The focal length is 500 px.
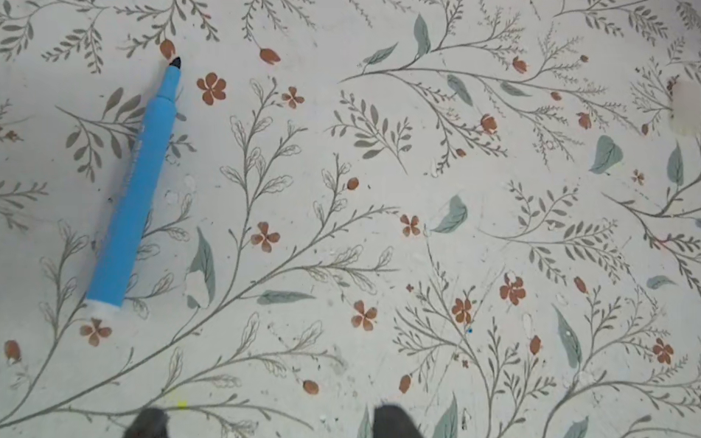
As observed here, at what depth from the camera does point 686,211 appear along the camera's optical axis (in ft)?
1.226

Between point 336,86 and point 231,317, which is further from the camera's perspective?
point 336,86

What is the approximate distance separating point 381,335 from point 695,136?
0.290m

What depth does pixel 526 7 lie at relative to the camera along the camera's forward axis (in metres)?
0.359

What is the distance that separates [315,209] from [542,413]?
15.7 cm

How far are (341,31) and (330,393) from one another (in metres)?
0.189

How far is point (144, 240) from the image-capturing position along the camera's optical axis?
226 millimetres

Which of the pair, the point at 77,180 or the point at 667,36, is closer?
the point at 77,180

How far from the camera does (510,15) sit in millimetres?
351

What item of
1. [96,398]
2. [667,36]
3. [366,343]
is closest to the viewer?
[96,398]

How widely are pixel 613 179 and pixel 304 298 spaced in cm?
22.8

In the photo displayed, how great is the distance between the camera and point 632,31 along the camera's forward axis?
1.303 feet

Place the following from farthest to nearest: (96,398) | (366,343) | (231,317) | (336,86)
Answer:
(336,86) → (366,343) → (231,317) → (96,398)

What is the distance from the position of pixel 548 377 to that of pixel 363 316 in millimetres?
111

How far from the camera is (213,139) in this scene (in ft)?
0.812

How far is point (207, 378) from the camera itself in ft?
0.743

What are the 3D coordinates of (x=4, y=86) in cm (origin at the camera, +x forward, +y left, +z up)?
(21.0, 16.6, 5.9)

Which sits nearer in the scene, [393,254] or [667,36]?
[393,254]

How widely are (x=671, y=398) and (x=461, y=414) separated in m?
0.140

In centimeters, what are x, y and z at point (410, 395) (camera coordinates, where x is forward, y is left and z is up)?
(26.6, -2.7, -8.0)

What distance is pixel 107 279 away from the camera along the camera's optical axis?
20.3 centimetres

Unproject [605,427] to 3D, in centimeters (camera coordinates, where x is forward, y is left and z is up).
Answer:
(30.9, -13.4, -10.2)

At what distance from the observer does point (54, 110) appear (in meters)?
0.218
